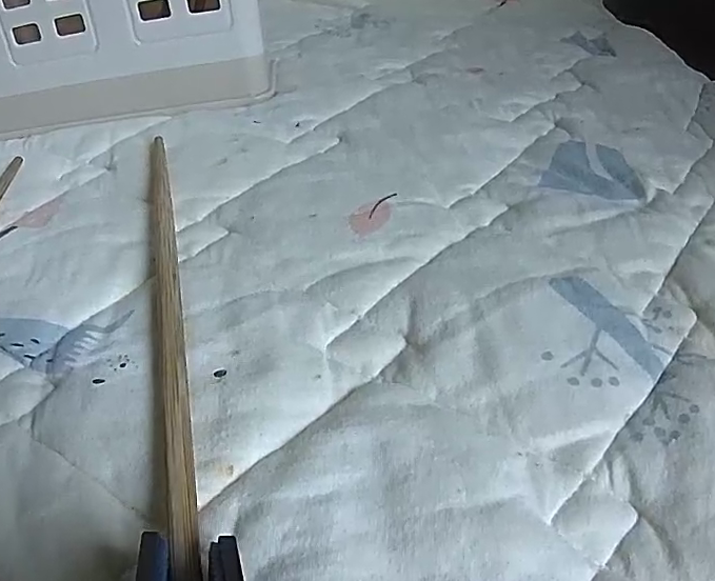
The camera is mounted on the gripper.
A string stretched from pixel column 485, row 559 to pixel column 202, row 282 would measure 11.4 cm.
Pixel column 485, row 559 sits 12.2 cm from the camera.
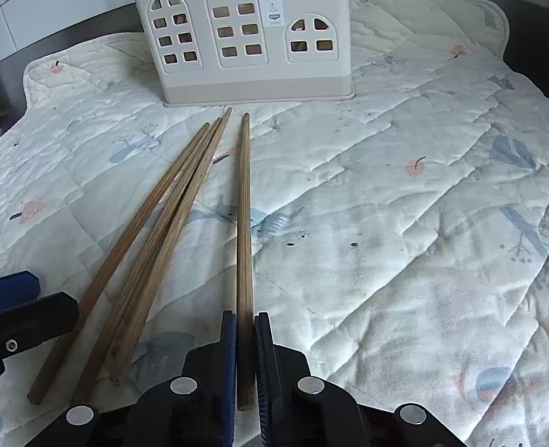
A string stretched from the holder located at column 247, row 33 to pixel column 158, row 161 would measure 13.4 cm.
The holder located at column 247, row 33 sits 25.2 cm from the camera.
